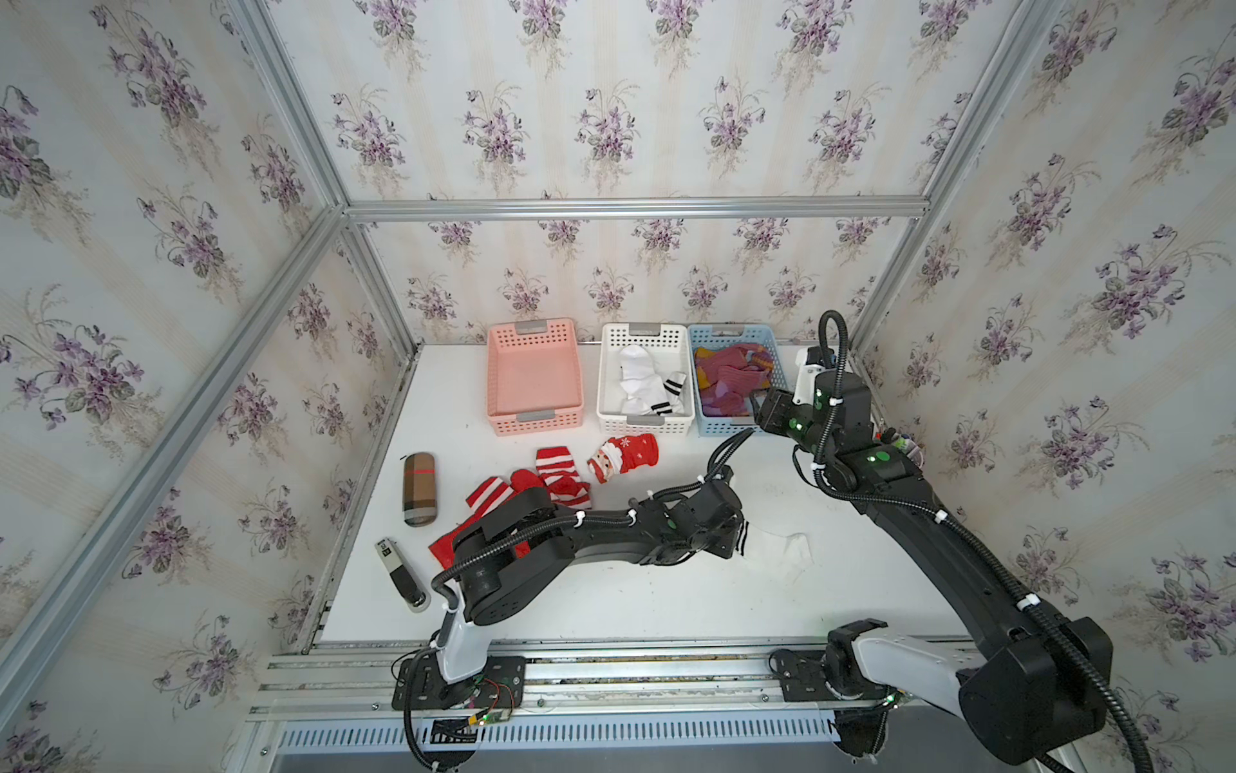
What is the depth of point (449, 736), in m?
0.716
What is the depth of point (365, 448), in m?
1.069
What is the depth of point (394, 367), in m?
1.199
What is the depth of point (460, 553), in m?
0.497
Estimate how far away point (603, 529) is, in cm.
55.3
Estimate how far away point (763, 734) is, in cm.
70.4
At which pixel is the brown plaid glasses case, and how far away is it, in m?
(420, 504), 0.908 m
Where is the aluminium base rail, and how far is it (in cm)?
(565, 679), 75.5 cm
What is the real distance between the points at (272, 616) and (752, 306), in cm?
116.1
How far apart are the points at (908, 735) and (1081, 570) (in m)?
0.354
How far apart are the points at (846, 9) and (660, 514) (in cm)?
85.2
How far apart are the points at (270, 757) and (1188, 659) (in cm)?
121.1
